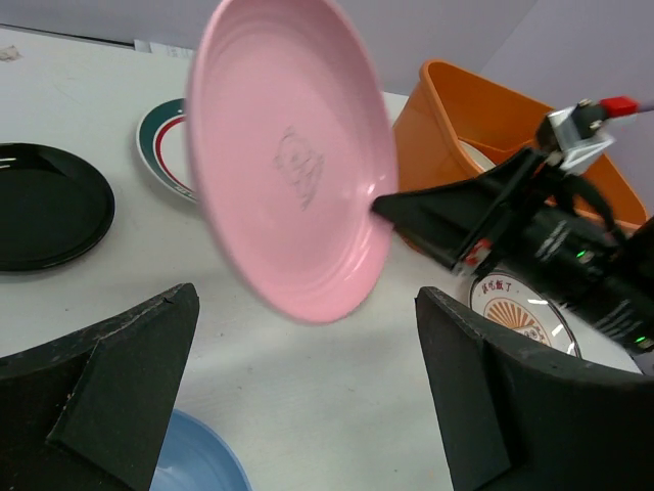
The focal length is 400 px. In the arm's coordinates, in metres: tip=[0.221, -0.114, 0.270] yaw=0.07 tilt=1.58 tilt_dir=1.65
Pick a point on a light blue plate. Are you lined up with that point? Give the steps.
Light blue plate: pixel (196, 460)
Going straight down, the gripper lands at: (184, 445)
Offset right in the picture: about 0.013 m
Offset up in the picture: about -0.009 m
Picture right, in the arm's axes = (cos(yaw), sin(yaw)) = (cos(0.07), sin(0.07)) = (0.998, 0.070)
Picture up, in the arm's axes = (-sin(yaw), cos(yaw)) = (-0.070, 0.998)
Move = offset right * picture right + offset up * picture up = 0.013 * (0.998, 0.070) + (-0.009) * (-0.070, 0.998) = (0.014, -0.008) m
Target = tip + move = (0.221, -0.114) + (0.014, -0.008) = (0.235, -0.122) m
Length of the move = sqrt(0.014^2 + (-0.008)^2) = 0.016 m
Lined up (within 0.02 m)? 0.016 < 0.02, so yes
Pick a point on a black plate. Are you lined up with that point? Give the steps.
Black plate: pixel (57, 207)
Going straight down, the gripper lands at: (184, 445)
Offset right in the picture: about -0.169 m
Offset up in the picture: about 0.198 m
Picture right, in the arm's axes = (cos(yaw), sin(yaw)) = (cos(0.07), sin(0.07)) = (0.998, 0.070)
Picture up, in the arm's axes = (-sin(yaw), cos(yaw)) = (-0.070, 0.998)
Move = offset right * picture right + offset up * picture up = -0.169 * (0.998, 0.070) + 0.198 * (-0.070, 0.998) = (-0.183, 0.186) m
Target = tip + move = (0.221, -0.114) + (-0.183, 0.186) = (0.038, 0.072) m
Length of the move = sqrt((-0.183)^2 + 0.186^2) = 0.261 m
Lined up (within 0.02 m)? 0.261 >= 0.02, so no
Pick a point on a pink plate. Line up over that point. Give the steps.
Pink plate: pixel (291, 145)
Going straight down, the gripper lands at: (184, 445)
Offset right in the picture: about 0.002 m
Offset up in the picture: about 0.137 m
Picture right, in the arm's axes = (cos(yaw), sin(yaw)) = (cos(0.07), sin(0.07)) = (0.998, 0.070)
Picture up, in the arm's axes = (-sin(yaw), cos(yaw)) = (-0.070, 0.998)
Move = offset right * picture right + offset up * picture up = 0.002 * (0.998, 0.070) + 0.137 * (-0.070, 0.998) = (-0.008, 0.137) m
Target = tip + move = (0.221, -0.114) + (-0.008, 0.137) = (0.213, 0.023) m
Length of the move = sqrt((-0.008)^2 + 0.137^2) = 0.137 m
Lined up before moving (within 0.02 m)? 0.137 >= 0.02, so no
